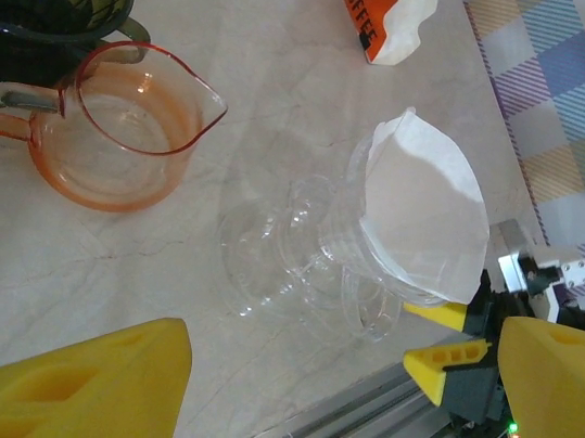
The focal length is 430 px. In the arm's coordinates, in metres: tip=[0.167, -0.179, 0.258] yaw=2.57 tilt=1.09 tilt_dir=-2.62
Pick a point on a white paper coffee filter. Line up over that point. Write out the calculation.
White paper coffee filter: at (425, 226)
Going straight down, the gripper lands at: (79, 370)
Offset right in the image ≈ 0.136 m
Offset up in the image ≈ 0.079 m
Image right, in the arm's axes = (cos(yaw), sin(yaw)) = (cos(2.57), sin(2.57)) = (-0.841, 0.541)
Image up, in the arm's axes = (-sin(yaw), cos(yaw)) = (-0.541, -0.841)
Move = offset right × image right + offset up × image up = 0.136 × (-0.841, 0.541) + 0.079 × (-0.541, -0.841) = (-0.157, 0.007) m
Goal = tip + move = (0.167, -0.179) + (-0.157, 0.007) = (0.010, -0.172) m
Distance to move = √((-0.157)² + 0.007²) = 0.157 m
Lined up to begin with (within 0.02 m)? 0.157 ≥ 0.02, so no
